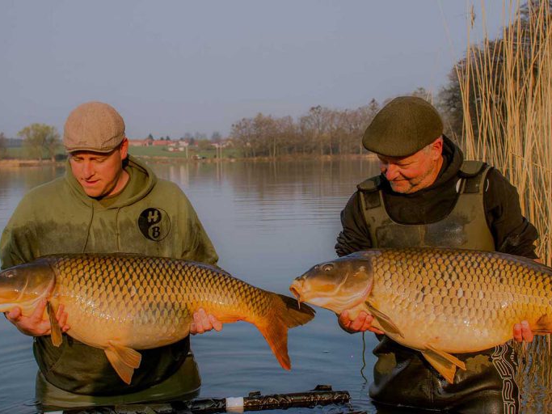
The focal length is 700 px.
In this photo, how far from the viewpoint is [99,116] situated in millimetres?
3396

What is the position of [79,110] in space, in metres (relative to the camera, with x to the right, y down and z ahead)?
(-0.96, -0.47, 3.45)

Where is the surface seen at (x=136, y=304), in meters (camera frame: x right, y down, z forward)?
(-0.63, 0.44, 3.17)

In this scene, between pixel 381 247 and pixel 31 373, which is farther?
pixel 31 373

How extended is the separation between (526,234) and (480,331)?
0.59 m

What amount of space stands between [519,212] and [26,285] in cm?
230

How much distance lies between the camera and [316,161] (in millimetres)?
57346

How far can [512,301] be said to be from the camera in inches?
117

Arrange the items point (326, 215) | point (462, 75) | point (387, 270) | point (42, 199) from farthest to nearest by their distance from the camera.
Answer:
point (326, 215), point (462, 75), point (42, 199), point (387, 270)

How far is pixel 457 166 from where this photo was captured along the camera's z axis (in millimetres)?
3422

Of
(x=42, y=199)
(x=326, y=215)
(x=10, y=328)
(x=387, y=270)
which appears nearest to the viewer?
(x=387, y=270)

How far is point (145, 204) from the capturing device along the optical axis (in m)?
3.73

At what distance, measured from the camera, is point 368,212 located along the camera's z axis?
3576 millimetres

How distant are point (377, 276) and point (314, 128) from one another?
70607mm

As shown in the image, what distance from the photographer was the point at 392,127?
330cm

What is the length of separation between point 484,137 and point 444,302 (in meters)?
2.17

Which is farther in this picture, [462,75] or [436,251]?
[462,75]

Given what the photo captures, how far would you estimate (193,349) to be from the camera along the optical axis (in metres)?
5.90

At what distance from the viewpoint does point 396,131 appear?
327cm

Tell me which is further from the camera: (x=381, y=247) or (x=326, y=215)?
(x=326, y=215)

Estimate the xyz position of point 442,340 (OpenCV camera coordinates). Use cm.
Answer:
(71, 57, 301)

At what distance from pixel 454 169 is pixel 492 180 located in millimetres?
191

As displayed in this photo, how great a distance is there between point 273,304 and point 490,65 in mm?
2438
